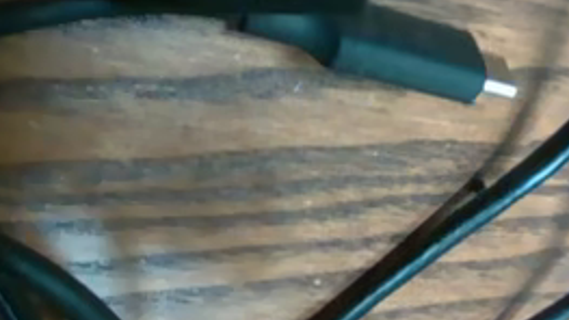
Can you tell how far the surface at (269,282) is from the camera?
I'd estimate 0.116 meters.
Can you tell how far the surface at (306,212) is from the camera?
I'd estimate 0.114 meters.
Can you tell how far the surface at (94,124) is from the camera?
I'd estimate 0.096 meters.
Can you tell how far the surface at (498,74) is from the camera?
I'd estimate 0.116 meters.
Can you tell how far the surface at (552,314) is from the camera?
I'd estimate 0.140 meters.
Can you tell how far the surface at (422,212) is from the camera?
I'd estimate 0.124 meters.
